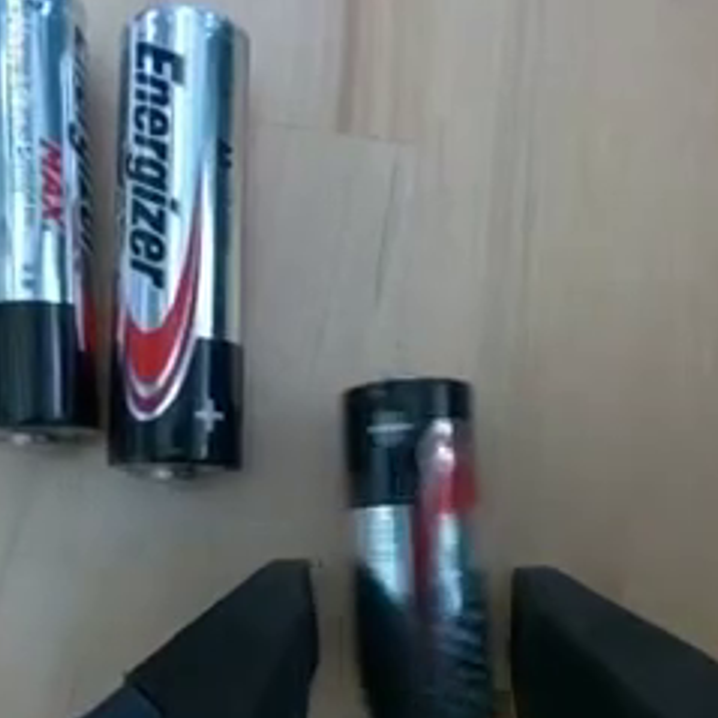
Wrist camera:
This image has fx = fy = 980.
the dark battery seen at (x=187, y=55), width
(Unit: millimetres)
11 mm
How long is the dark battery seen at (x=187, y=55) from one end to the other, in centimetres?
4.2 cm
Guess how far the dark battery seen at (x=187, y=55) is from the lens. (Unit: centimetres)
8.7 cm
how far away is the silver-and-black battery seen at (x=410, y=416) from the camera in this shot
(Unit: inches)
3.4 in
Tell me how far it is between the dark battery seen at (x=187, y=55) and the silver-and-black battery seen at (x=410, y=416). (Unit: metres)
0.038 m
